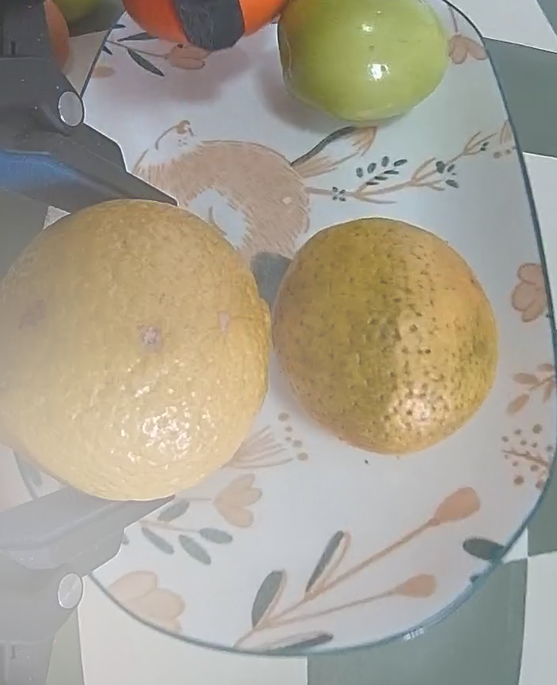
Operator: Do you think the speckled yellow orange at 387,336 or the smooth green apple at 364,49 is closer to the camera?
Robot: Should be the speckled yellow orange.
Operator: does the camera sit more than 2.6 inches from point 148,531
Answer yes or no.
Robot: Yes.
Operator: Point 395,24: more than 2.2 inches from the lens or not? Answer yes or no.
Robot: Yes.
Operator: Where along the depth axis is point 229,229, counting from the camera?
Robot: The camera is 6.2 inches from point 229,229.
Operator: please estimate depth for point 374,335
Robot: Somewhere near 3.6 inches.
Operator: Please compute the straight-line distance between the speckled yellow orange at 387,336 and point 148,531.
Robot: About 3.3 inches.
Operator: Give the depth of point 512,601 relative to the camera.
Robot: I'd say 5.1 inches.
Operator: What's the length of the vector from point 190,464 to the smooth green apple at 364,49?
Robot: Around 5.0 inches, point to point.
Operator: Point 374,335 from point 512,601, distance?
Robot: 4.4 inches or so.
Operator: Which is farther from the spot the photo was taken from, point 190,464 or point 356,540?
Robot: It's point 356,540.
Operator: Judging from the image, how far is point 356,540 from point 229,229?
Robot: It comes to 4.1 inches.
